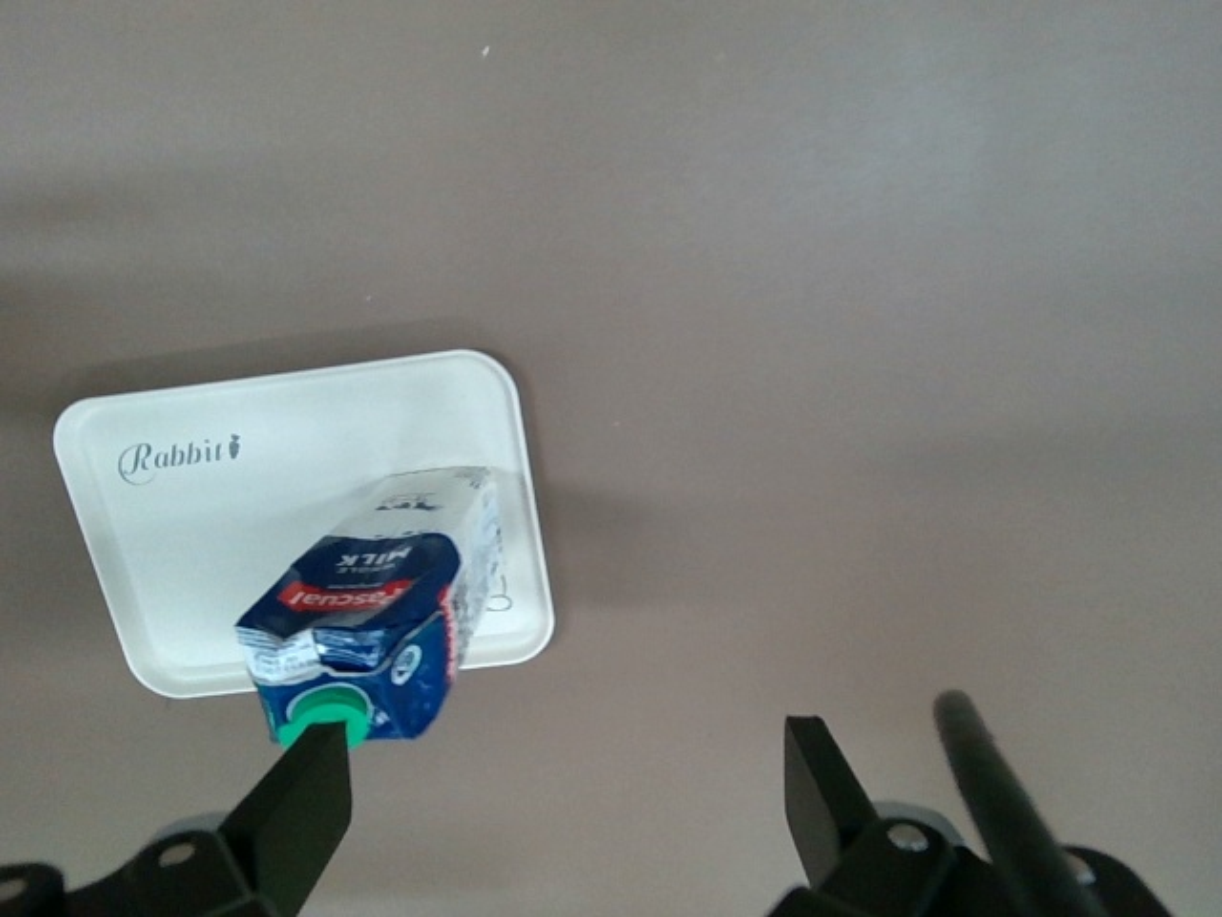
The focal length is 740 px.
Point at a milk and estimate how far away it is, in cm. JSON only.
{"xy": [373, 612], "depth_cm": 31.5}
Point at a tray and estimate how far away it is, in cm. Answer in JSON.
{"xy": [230, 516], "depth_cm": 49.0}
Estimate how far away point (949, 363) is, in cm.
46.3
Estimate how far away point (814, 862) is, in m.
0.127
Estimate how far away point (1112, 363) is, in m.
0.462
